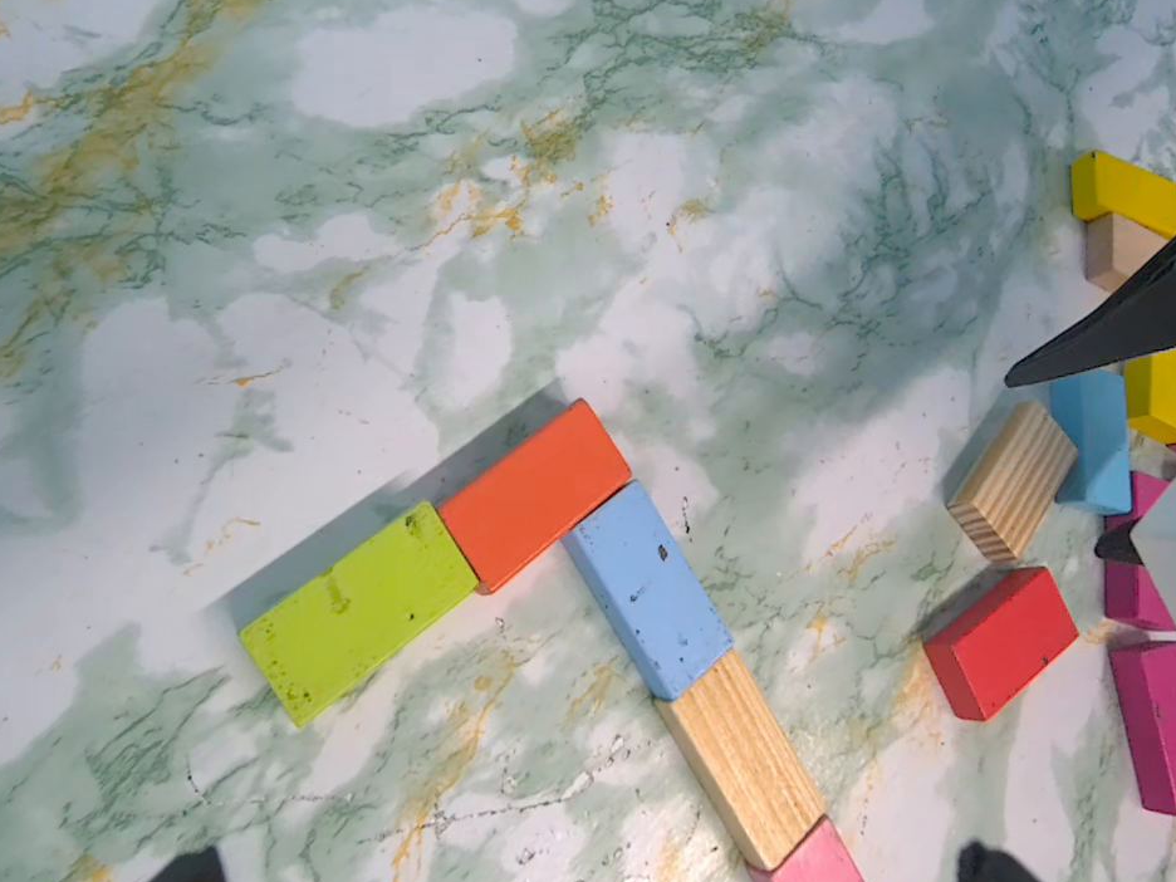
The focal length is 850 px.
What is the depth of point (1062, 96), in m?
0.422
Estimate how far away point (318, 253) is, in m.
0.266
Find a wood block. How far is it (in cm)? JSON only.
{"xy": [731, 740], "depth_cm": 27.0}
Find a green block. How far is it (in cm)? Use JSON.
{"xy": [322, 641], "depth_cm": 22.9}
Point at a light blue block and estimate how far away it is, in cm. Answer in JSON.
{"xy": [623, 547], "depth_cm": 26.9}
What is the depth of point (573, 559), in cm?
27.1
